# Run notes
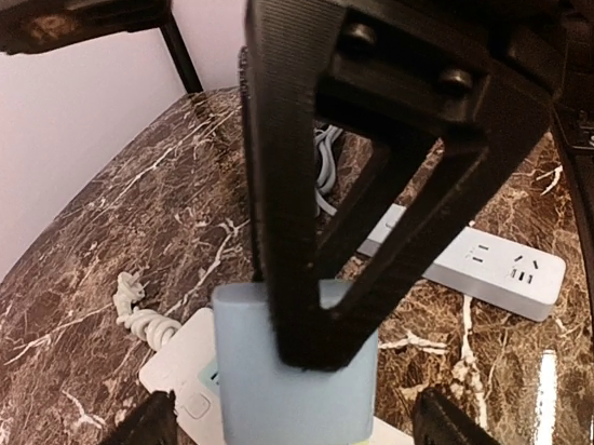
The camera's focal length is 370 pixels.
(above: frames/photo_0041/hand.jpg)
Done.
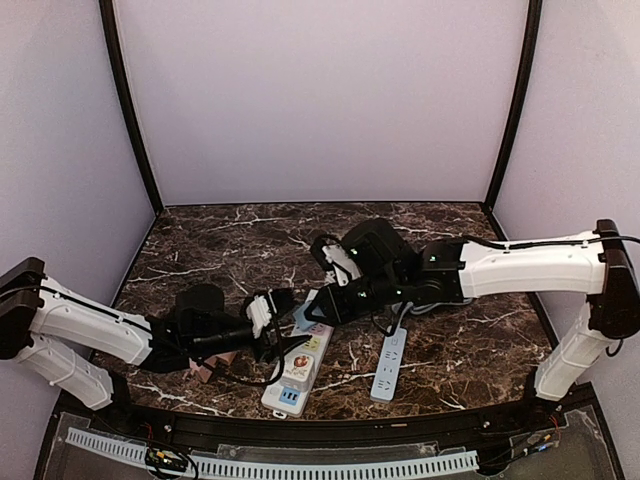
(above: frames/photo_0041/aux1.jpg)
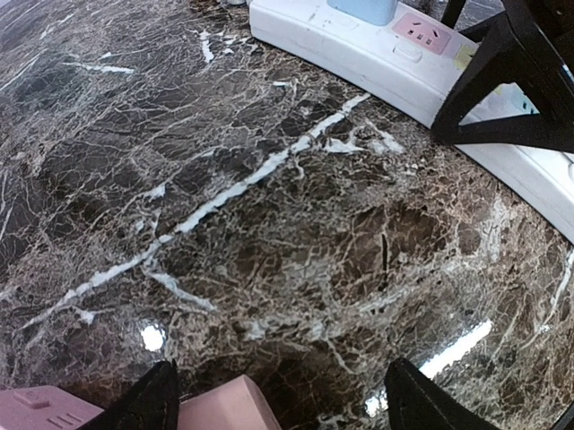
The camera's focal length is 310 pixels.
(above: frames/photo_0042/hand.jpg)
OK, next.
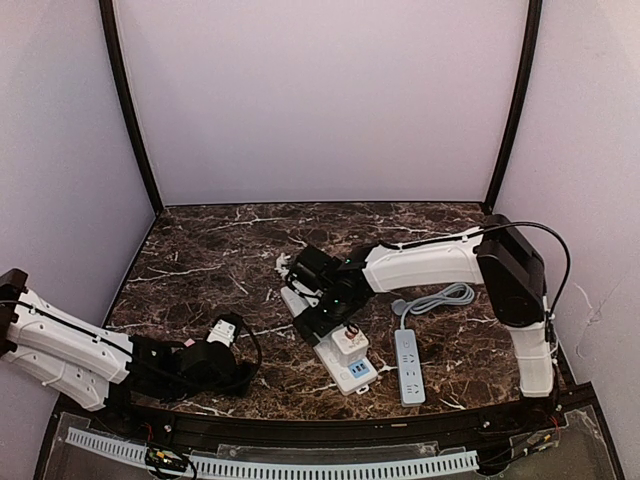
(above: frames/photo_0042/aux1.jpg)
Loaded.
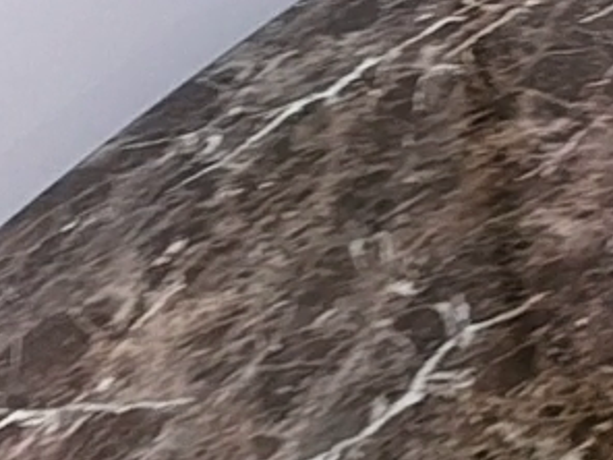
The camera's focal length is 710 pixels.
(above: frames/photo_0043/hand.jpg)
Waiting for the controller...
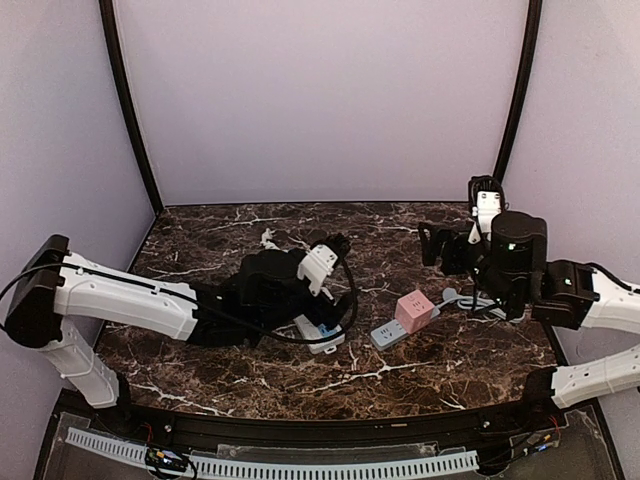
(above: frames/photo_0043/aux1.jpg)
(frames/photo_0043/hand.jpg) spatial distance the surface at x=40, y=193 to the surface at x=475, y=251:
399 mm
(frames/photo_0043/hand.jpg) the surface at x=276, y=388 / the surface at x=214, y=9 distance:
414 mm
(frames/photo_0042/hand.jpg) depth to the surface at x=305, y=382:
114 mm
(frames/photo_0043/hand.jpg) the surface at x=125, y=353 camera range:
419 mm
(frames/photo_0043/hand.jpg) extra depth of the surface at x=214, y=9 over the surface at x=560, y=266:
289 mm
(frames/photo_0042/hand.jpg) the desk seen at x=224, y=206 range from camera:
143 mm
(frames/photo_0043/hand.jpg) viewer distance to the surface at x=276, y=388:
369 mm
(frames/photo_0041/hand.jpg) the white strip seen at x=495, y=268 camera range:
233 mm
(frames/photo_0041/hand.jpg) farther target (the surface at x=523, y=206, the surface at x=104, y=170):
the surface at x=104, y=170
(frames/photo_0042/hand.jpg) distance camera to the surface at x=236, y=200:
144 mm
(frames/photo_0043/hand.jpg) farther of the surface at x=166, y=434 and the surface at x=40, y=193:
the surface at x=40, y=193
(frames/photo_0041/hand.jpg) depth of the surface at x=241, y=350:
82 mm
